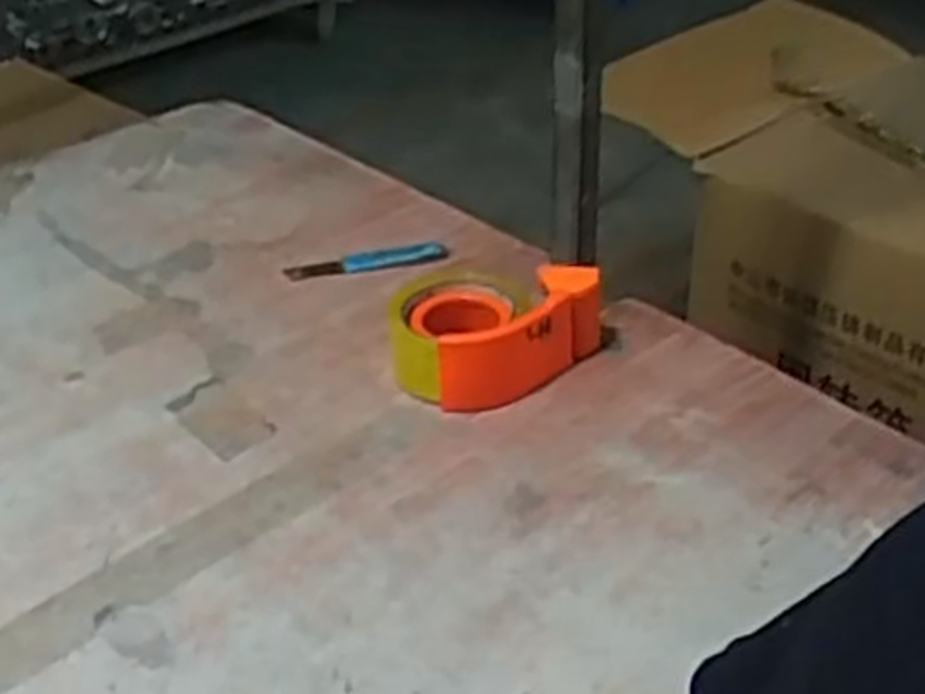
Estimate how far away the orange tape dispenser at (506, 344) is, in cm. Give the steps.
Edge pixels: (390, 340), (603, 340)
Real size ≈ 15.3 cm
Size in pixels = 603 - 390 = 213 px
Focal length ≈ 1280 px
Depth = focal length * real size / size in pixels = 1280 * 15.3 / 213 = 91.9 cm
